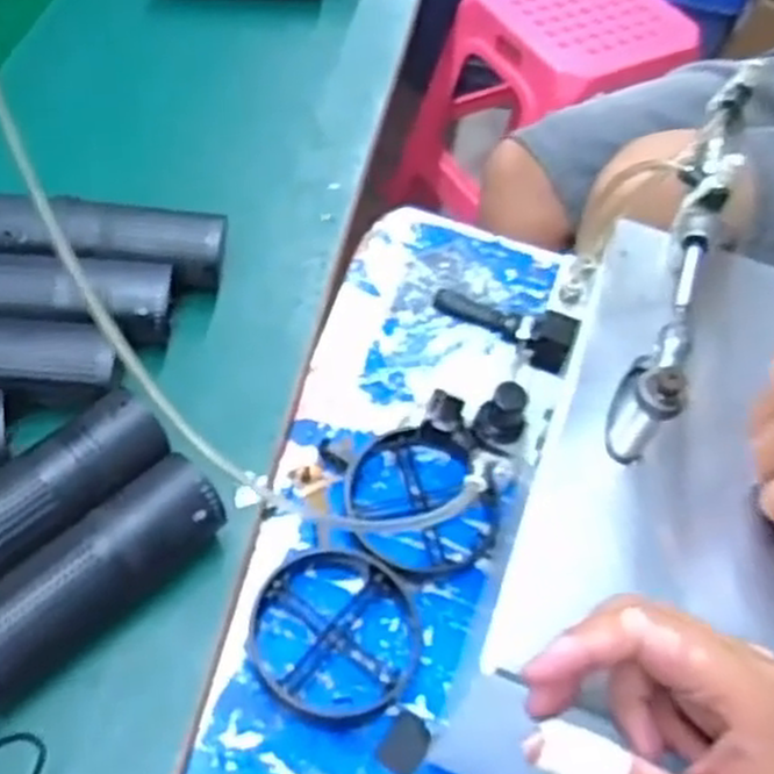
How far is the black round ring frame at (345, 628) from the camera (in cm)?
54.7
